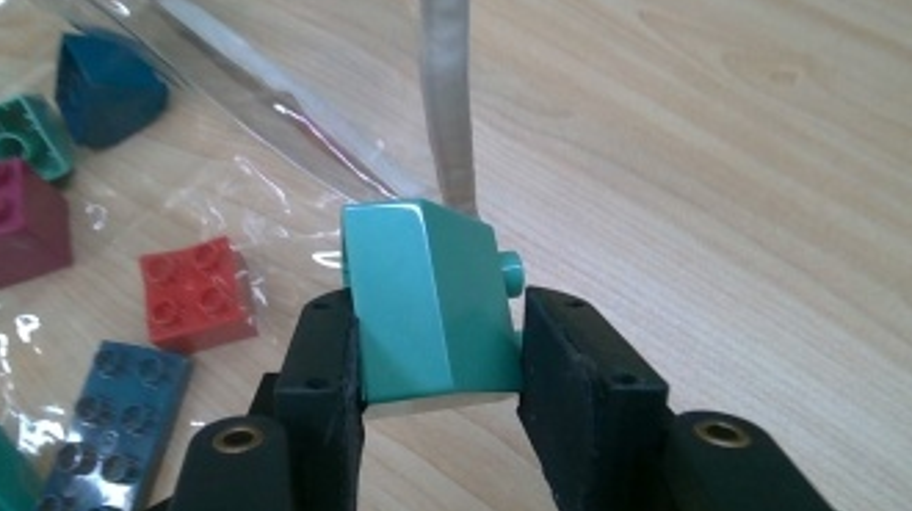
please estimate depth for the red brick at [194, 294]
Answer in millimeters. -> roughly 198 millimeters
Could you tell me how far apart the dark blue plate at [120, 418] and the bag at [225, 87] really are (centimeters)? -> roughly 14.3 centimeters
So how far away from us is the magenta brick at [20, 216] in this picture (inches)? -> roughly 8.0 inches
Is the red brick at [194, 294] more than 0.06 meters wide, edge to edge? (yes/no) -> no
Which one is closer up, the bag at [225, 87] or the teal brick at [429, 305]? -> the teal brick
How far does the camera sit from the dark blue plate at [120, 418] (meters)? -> roughly 0.192 meters
